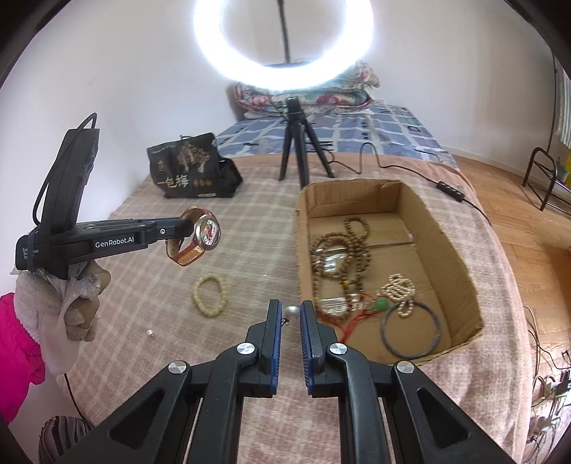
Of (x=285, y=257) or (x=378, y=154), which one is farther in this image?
(x=378, y=154)

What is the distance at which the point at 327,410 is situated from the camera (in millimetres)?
155

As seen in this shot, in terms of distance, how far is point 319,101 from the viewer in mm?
986

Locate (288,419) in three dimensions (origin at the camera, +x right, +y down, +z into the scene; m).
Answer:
(0.002, 0.177, 0.153)

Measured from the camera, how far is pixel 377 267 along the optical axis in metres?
0.266

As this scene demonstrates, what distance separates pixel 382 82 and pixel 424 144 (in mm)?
906

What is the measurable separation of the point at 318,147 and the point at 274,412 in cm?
42.7

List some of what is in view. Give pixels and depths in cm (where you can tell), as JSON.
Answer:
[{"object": "dark bangle", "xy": [411, 331]}, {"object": "pale bead bracelet", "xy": [398, 287]}, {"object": "pearl earring", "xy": [292, 312], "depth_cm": 11.8}, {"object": "yellow bead bracelet", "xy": [210, 295]}]

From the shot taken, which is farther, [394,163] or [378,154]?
[378,154]

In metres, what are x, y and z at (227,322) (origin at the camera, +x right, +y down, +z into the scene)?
(-0.071, 0.109, 0.245)

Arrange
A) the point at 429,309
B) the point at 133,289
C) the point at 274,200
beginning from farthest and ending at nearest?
the point at 274,200
the point at 133,289
the point at 429,309

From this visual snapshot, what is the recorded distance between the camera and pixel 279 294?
265 mm

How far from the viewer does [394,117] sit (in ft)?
3.070

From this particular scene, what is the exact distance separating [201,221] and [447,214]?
398 millimetres

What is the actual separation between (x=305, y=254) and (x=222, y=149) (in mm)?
700

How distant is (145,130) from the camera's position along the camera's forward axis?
0.614 metres

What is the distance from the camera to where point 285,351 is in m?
0.210

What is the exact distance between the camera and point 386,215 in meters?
0.337
